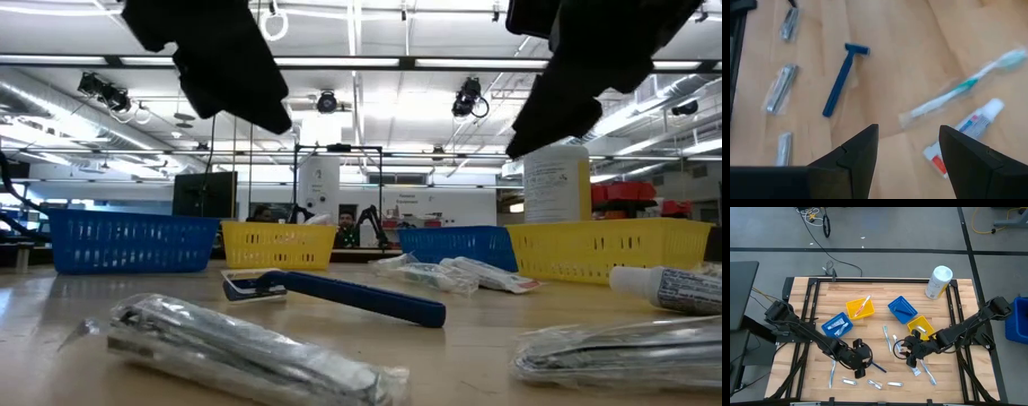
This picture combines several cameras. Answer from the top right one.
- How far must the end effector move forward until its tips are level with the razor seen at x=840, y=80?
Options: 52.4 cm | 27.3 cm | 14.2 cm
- 14.2 cm
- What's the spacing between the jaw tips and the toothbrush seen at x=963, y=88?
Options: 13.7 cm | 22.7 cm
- 13.7 cm
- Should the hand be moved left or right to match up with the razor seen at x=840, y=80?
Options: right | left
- left
